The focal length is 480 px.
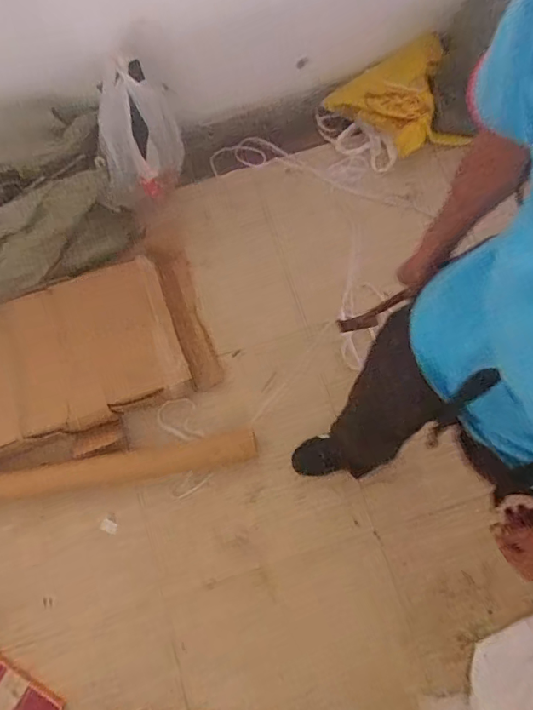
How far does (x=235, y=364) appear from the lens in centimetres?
136.4

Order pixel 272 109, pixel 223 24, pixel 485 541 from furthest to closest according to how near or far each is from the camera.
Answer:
pixel 272 109, pixel 223 24, pixel 485 541

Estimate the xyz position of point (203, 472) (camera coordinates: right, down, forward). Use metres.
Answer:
(-0.170, 0.314, 1.287)

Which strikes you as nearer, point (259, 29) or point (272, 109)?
point (259, 29)

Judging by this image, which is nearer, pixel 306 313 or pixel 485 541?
pixel 485 541

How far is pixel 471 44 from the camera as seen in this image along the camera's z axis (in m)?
1.461

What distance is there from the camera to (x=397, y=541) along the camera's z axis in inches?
48.91

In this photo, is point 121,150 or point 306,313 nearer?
point 121,150

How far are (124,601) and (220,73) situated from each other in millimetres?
1502

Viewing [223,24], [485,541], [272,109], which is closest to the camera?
[485,541]

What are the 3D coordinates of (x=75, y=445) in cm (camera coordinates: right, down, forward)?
(-51.7, 24.5, 129.6)

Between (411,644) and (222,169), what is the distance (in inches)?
55.25

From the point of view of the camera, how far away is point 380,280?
138.7cm

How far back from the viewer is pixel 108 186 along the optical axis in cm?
130.3

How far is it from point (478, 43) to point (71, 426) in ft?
5.387

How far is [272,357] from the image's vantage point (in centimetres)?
138.2

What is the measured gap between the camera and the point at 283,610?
3.952 feet

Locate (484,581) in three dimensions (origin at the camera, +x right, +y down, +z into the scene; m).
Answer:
(0.540, 0.559, 1.185)

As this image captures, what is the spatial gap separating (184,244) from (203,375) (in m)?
0.402

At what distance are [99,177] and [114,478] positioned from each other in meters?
0.806

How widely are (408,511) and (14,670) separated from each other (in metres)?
1.077

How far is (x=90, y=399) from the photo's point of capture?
4.192 ft

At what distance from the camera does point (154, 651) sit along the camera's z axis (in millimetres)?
1196
